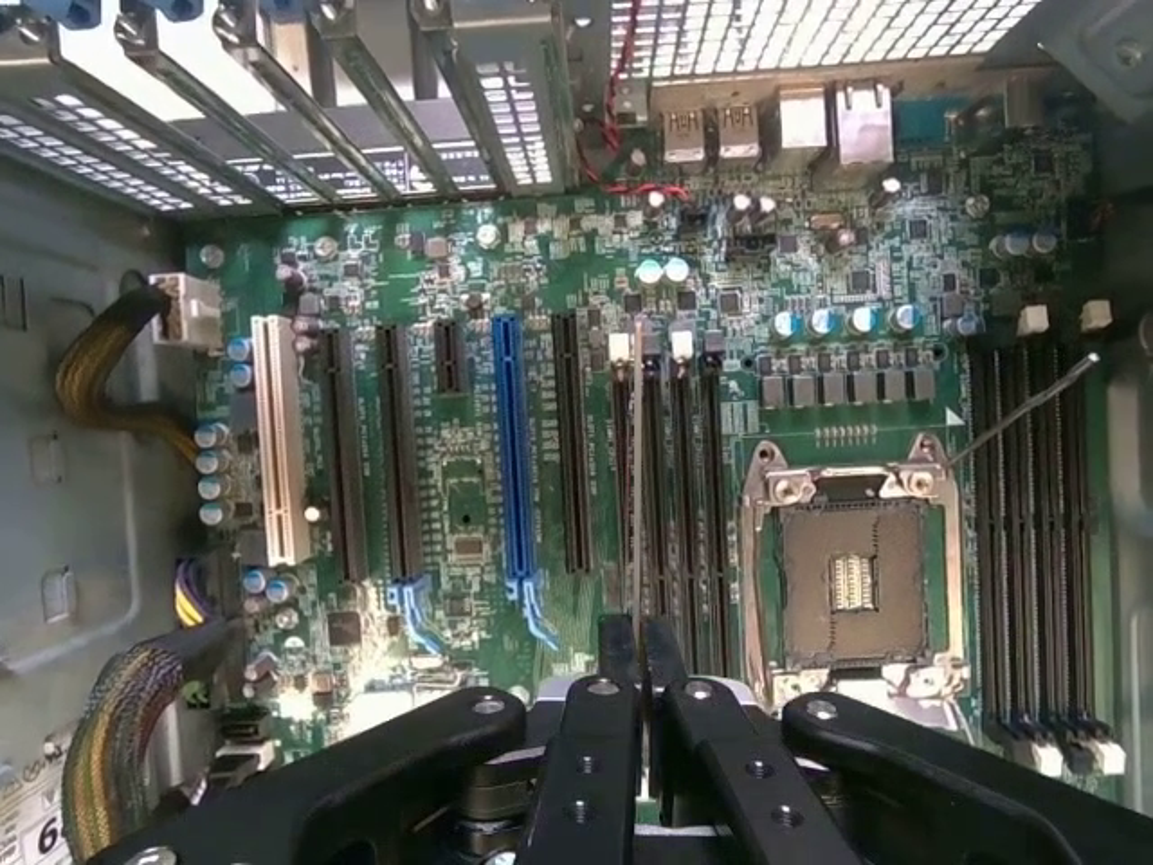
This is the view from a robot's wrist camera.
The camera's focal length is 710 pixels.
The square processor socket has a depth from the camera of 247 mm.
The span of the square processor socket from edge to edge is 49 mm.
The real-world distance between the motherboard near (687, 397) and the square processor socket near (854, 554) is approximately 81 mm.
